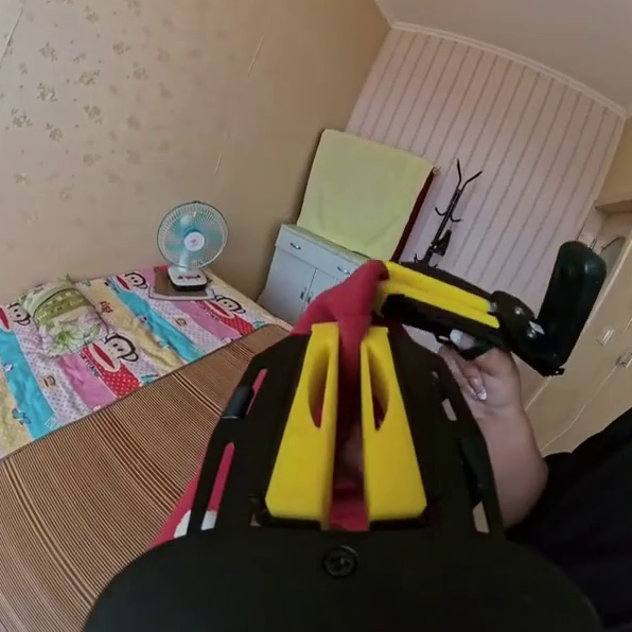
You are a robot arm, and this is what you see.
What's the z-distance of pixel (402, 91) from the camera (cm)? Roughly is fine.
It's about 240 centimetres away.
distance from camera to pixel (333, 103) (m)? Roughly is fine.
Approximately 2.45 metres.
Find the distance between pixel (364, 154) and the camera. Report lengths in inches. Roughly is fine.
Close to 101 inches.
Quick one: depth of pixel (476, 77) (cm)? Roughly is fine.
Roughly 205 centimetres.
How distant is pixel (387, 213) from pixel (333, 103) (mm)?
Straight line: 1210 millimetres.
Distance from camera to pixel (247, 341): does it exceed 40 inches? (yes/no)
yes
